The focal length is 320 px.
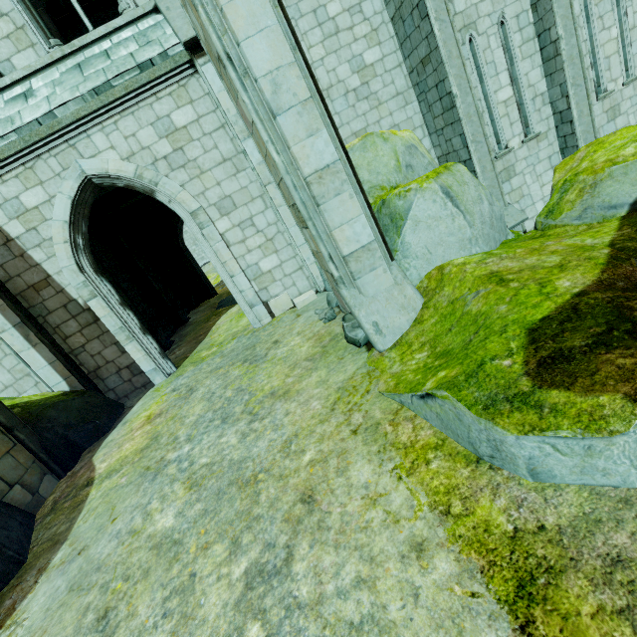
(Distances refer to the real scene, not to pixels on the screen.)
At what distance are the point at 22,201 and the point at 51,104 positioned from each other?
2090 millimetres

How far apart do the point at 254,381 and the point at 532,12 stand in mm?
11419

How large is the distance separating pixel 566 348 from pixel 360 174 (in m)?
4.51

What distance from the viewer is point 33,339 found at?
7.26 meters

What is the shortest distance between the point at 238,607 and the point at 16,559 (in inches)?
153

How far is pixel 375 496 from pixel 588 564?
4.27 feet

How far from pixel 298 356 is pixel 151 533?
3043 mm

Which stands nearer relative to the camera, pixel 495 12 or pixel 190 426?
pixel 190 426

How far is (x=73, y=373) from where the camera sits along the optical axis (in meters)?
7.59

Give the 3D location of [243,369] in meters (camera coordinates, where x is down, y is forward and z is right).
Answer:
(1.01, 6.29, -1.48)

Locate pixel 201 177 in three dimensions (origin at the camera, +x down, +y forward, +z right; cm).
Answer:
(-326, 736, -270)

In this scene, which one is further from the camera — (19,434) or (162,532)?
(19,434)

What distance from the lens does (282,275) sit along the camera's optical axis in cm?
832

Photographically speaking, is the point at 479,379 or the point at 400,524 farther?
the point at 479,379

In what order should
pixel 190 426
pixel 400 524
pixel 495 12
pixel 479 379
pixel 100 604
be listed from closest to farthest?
pixel 400 524 < pixel 479 379 < pixel 100 604 < pixel 190 426 < pixel 495 12

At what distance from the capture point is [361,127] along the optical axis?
9.05 metres

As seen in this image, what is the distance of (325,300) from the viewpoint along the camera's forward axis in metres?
7.58

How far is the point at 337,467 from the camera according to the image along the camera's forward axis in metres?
2.97

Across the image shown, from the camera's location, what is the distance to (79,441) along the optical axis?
21.8 feet

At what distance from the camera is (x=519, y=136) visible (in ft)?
29.5

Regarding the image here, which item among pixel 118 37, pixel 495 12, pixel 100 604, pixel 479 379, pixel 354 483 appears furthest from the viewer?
pixel 495 12

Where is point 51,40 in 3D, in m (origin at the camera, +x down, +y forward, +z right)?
(-5.87, 6.72, -5.64)

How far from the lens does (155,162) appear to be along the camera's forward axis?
280 inches
